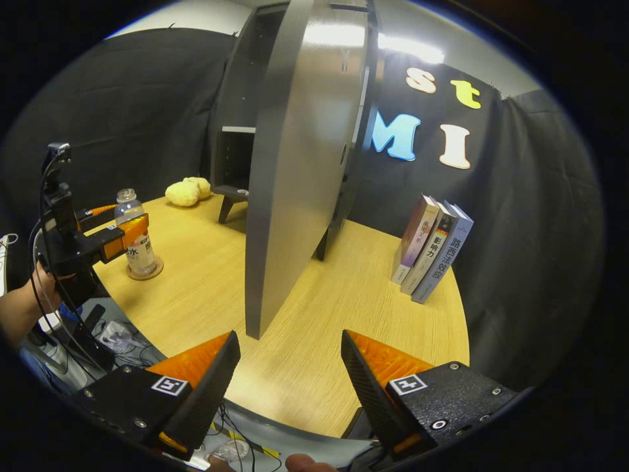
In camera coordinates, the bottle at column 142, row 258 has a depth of 279 millimetres.
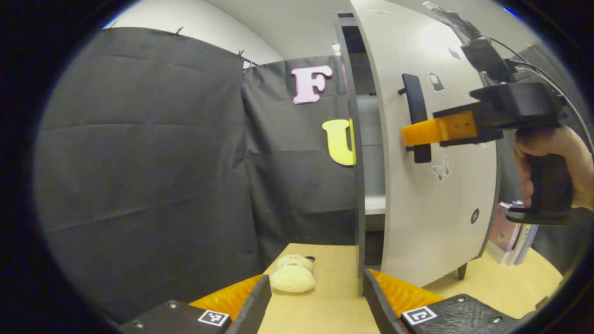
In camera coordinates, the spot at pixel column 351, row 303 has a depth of 455 millimetres.
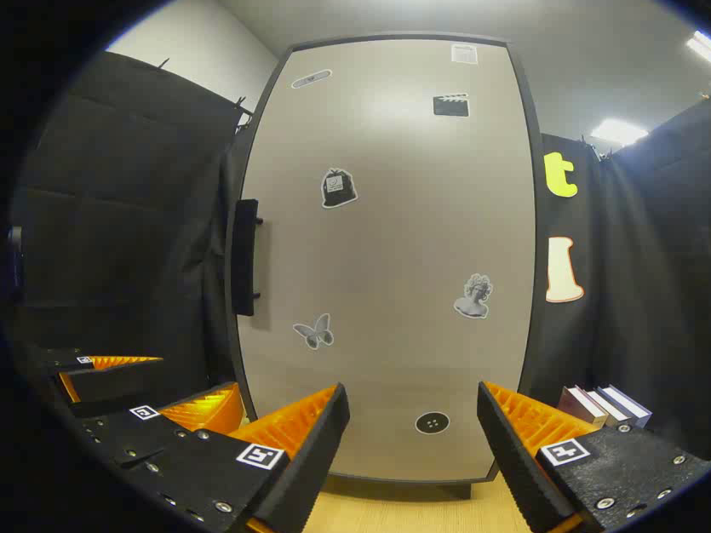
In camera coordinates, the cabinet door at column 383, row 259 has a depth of 291 millimetres.
